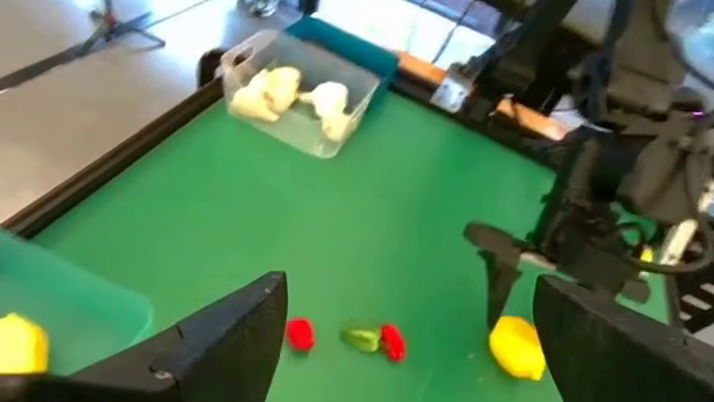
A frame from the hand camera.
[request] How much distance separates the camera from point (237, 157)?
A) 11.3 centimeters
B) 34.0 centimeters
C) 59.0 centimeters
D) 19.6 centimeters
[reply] C
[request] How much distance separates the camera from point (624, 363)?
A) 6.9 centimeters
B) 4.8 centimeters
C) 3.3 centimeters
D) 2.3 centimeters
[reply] A
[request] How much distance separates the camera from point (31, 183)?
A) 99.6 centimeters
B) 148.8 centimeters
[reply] B
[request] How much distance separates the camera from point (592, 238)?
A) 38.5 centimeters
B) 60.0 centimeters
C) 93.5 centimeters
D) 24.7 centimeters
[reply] A
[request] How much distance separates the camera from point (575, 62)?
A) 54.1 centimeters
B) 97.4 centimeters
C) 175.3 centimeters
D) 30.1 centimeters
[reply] B
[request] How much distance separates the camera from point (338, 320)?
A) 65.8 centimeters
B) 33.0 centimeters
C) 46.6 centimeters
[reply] C
